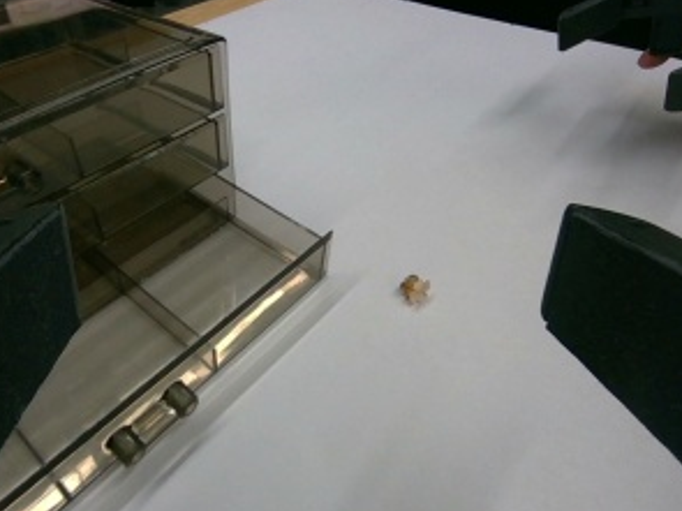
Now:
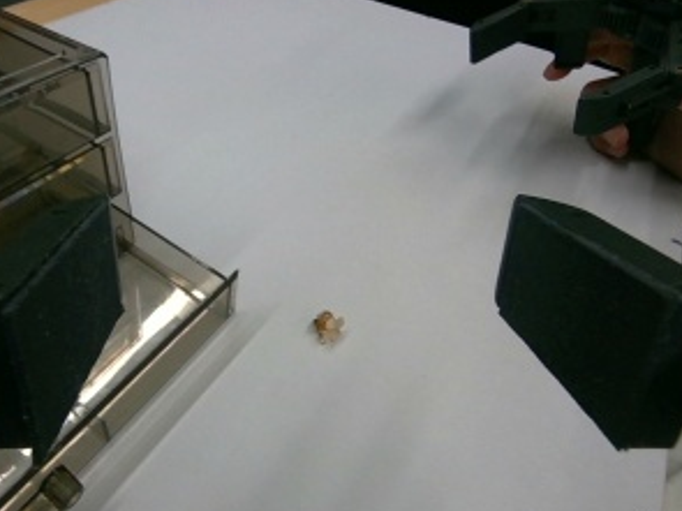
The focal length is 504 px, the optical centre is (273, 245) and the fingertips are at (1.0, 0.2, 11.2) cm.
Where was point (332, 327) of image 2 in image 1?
[419, 289]
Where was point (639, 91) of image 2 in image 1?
out of view
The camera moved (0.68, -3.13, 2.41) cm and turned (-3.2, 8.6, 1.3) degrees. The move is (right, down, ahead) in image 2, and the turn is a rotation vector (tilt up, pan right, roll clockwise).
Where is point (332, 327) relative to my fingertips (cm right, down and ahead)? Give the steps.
Match in image 1: (419, 289)
Lens distortion: small
Corrected for the turn = (419, 289) rotated by (3.2, -8.6, -1.3) degrees = (340, 257)
Parallax in y = 257 − 327 = -70 px
Pixels from centre = 257 − 245 = 12 px
Depth = (focal length × move down − pixels from centre × move ahead) / parallax = (504 × (-3.13) − 12 × 2.41) / (-70) = (-1577.52 − 28.92) / (-70) = -1606.44 / (-70) = 22.9 cm
Right of the camera = (x − centre x) × depth / focal length = (332 − 273) × 22.9 / 504 = 2.7 cm
Down from the camera = (y − centre y) × depth / focal length = (327 − 245) × 22.9 / 504 = 3.7 cm
Offset = (right, down, depth) − fingertips = (2.7, 3.7, 22.9) − (1.0, 0.2, 11.2) = (1.7, 3.5, 11.7) cm
Between the fingers? no
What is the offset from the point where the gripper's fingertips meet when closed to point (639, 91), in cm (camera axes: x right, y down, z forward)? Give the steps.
Match in image 1: out of view, so can't triangulate
Depth by eye ≈ 24.5 cm
Right of the camera ≈ 18.0 cm
Down from the camera ≈ -7.6 cm
Offset = (right, down, depth) − fingertips = (18.0, -7.6, 24.5) − (1.0, 0.2, 11.2) = (17.0, -7.8, 13.3) cm
Between the fingers? no
